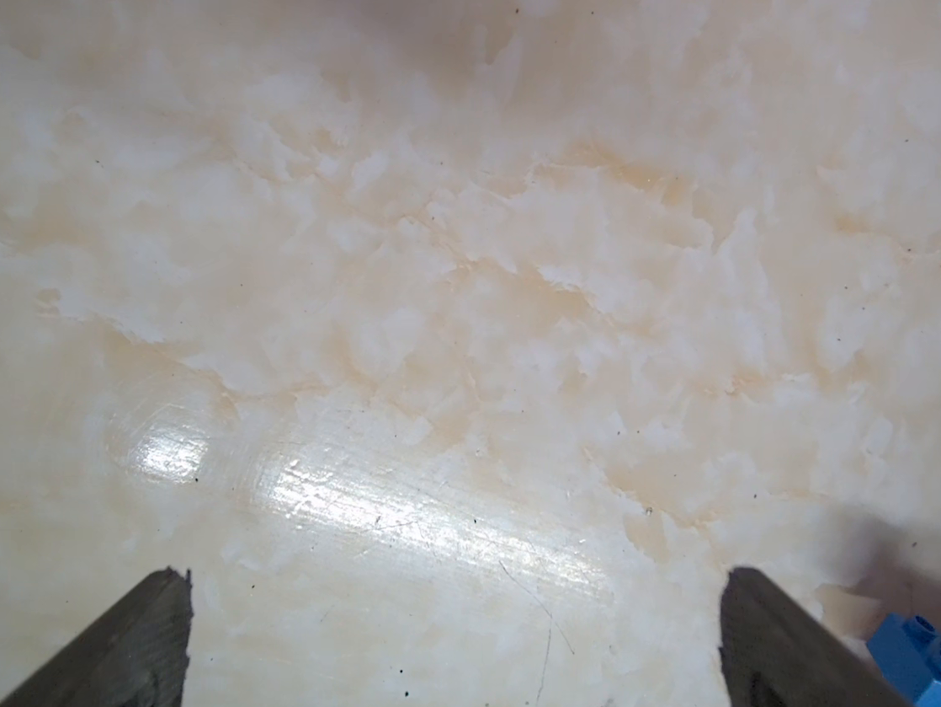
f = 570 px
Gripper frame: the dark blue square brick @ x=927, y=662's up/down offset from the tool axis? Answer in inches. Number only. Use signs: + is down.
=> 5.3
How far across, left or right, is the dark blue square brick @ x=927, y=662 from the jaws? Answer in inches. Number only. Use signs: + is right.
=> 7.5
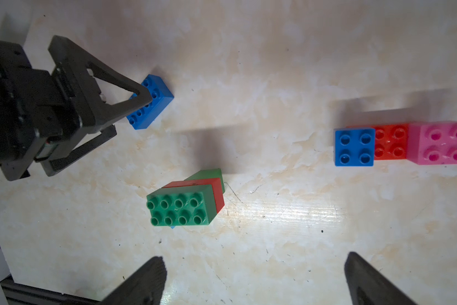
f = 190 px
Gripper frame: the blue brick @ x=355, y=140's up/down offset from the tool axis? Answer in inches. Number only. Positive means down.
=> -1.1
How far across, left or right, is the blue brick @ x=355, y=140 from the jaws? Answer in inches. Number only. Positive means right.
=> 3.5
